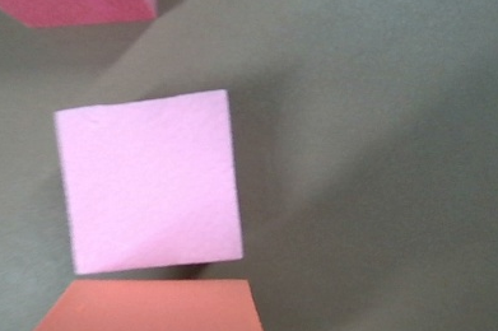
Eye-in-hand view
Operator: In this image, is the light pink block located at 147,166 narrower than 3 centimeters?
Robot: no
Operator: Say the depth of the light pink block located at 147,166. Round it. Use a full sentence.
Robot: Measured from the camera, the light pink block located at 147,166 is 17 centimeters away.
